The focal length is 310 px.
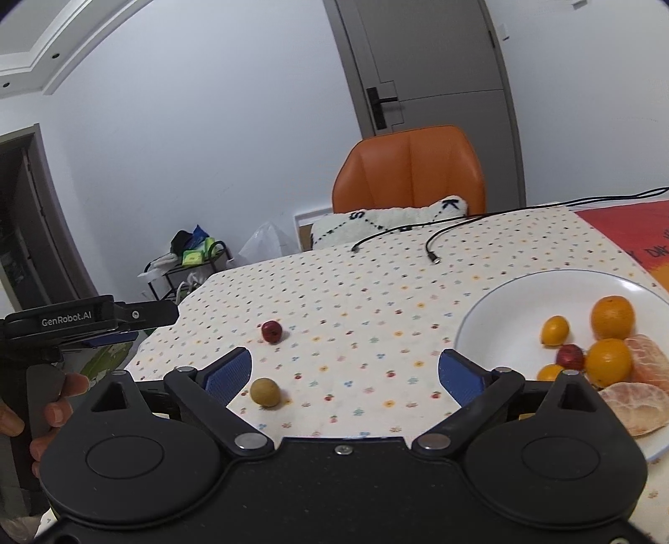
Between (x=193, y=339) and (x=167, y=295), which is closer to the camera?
(x=193, y=339)

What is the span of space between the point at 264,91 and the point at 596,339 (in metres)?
1.81

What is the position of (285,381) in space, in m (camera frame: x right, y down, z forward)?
(-0.056, 0.100, 0.283)

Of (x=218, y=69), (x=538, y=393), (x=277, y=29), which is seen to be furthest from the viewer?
(x=218, y=69)

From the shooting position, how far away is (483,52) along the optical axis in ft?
4.10

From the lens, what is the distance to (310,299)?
413 mm

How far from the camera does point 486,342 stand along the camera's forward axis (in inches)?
8.89

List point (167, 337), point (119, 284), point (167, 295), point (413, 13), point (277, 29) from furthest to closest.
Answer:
point (119, 284), point (167, 295), point (277, 29), point (413, 13), point (167, 337)

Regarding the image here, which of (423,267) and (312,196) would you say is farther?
(312,196)

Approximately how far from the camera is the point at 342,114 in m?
1.52

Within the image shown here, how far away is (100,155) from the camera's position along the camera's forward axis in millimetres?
1693

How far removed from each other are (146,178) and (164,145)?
0.29m

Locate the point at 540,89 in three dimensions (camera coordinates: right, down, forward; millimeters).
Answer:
(891, -847, 1015)

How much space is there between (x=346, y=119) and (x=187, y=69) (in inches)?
41.78

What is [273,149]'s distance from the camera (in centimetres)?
164.3

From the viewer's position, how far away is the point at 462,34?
121.8cm

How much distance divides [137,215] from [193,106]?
35.90 inches

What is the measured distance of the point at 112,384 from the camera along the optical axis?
69 mm

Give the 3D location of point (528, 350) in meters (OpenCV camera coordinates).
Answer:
(0.152, 0.061, 0.221)

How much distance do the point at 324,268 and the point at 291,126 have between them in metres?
1.38

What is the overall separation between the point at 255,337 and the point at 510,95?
1.77 m

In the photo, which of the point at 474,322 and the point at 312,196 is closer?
the point at 474,322

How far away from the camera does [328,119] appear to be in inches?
60.80
